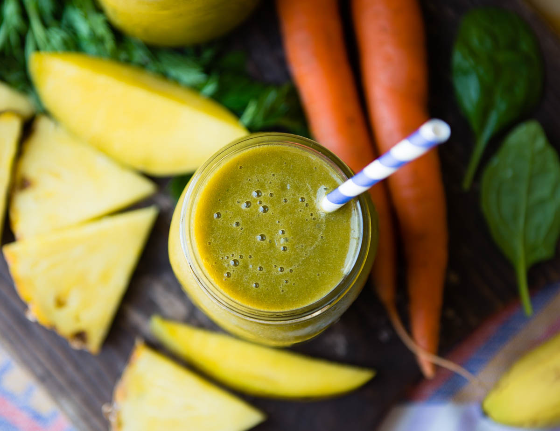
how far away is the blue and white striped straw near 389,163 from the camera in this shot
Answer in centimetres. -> 25.1 centimetres, roughly.
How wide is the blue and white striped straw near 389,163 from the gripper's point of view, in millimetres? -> Something like 6 millimetres.
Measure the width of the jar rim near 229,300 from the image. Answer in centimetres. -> About 7.2 centimetres across.
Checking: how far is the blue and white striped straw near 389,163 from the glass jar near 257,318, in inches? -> Best guess: 3.2 inches.
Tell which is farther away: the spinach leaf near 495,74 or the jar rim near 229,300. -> The spinach leaf is the more distant one.
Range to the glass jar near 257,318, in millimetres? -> 294 millimetres, roughly.
